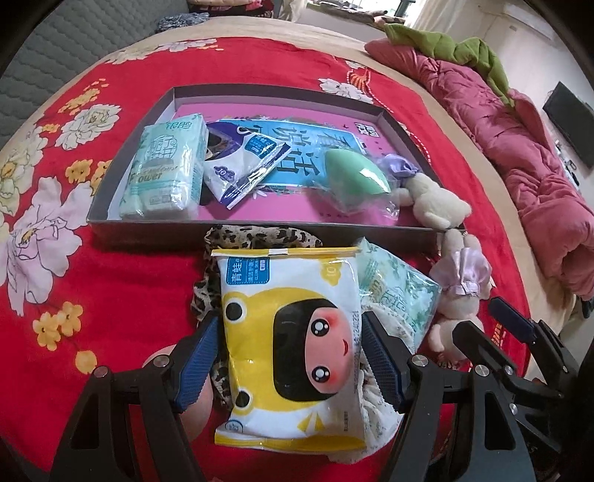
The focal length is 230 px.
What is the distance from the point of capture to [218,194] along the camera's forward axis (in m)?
0.15

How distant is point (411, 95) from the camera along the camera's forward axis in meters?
0.42

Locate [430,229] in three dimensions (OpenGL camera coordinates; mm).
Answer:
(105, 19, -152)

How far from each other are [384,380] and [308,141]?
228mm

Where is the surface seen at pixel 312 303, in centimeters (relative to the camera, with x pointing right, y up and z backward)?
(0.9, -2.3, -10.8)

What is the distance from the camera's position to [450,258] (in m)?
0.14

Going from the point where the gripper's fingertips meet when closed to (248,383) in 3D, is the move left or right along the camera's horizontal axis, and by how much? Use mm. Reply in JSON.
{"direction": "left", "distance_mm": 20}

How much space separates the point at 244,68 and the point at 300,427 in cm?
46.6

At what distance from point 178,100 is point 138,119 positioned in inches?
2.38

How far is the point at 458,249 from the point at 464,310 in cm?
4.7

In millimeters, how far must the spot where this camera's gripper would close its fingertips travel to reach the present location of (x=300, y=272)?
32

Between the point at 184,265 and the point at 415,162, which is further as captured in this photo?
the point at 415,162

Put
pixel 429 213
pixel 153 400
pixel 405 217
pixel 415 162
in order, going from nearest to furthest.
pixel 153 400 → pixel 429 213 → pixel 405 217 → pixel 415 162

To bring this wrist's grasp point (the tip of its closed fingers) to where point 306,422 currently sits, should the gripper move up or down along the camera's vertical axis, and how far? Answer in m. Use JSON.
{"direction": "down", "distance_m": 0.045}

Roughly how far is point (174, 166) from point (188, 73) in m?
0.30

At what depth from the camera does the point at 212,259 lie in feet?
0.39

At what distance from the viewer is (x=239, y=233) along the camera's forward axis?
118 millimetres

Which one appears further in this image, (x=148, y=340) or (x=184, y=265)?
(x=184, y=265)

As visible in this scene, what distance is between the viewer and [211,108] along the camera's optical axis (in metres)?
0.23

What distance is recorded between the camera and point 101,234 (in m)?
0.11

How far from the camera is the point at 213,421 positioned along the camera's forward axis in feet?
0.32

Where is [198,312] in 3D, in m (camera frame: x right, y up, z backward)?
(-0.050, -0.031, -0.111)

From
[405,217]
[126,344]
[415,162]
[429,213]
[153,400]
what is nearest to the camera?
[153,400]

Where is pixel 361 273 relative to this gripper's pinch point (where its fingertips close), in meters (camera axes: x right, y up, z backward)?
(0.042, 0.023, -0.005)

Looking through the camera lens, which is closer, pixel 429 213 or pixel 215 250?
pixel 215 250

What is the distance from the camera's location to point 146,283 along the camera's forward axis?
122 mm

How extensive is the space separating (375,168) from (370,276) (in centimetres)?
8.3
